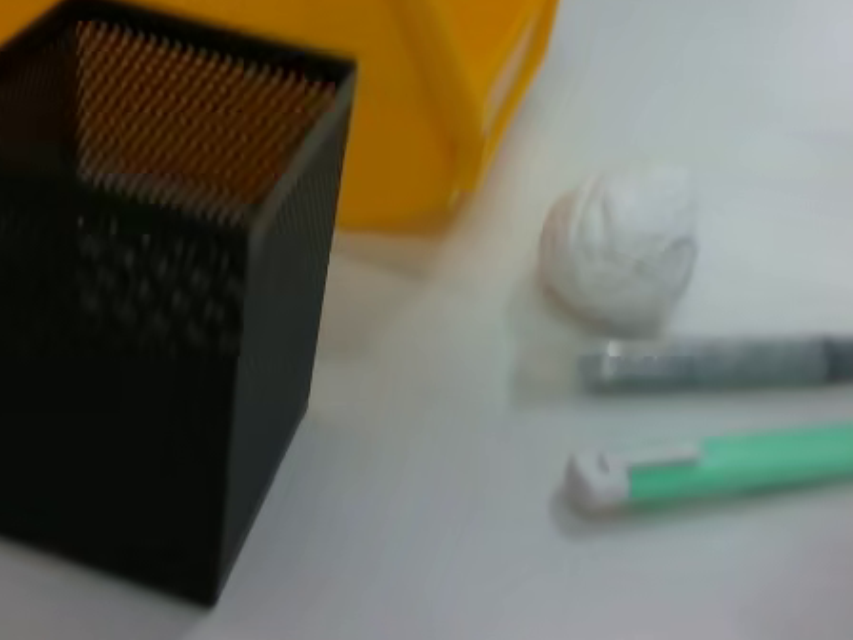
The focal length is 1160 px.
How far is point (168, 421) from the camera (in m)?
0.24
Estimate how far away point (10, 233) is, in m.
0.23
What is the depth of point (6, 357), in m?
0.24
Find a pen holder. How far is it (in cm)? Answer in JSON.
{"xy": [75, 393], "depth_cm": 24.3}
